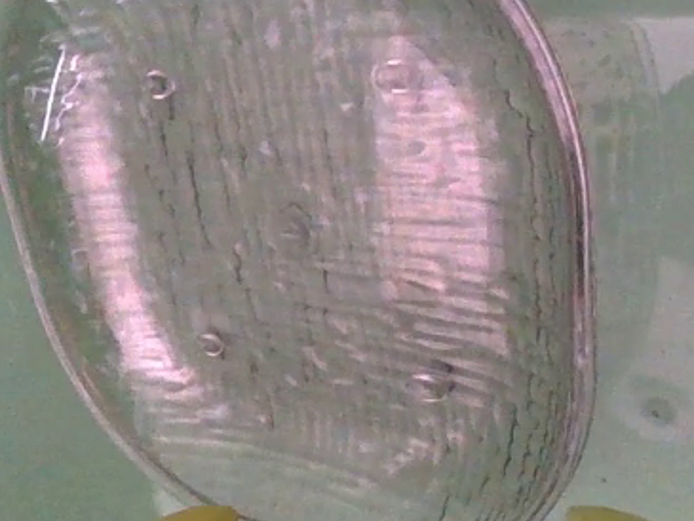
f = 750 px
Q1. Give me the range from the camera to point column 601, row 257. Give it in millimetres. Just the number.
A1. 135

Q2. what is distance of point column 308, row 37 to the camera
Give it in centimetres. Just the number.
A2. 14.8

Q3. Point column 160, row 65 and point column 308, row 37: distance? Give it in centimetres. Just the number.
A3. 4.0

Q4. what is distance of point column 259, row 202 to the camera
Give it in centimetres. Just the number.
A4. 17.0

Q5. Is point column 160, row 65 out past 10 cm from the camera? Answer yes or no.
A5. Yes.

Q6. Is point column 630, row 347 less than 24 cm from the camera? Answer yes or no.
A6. Yes.

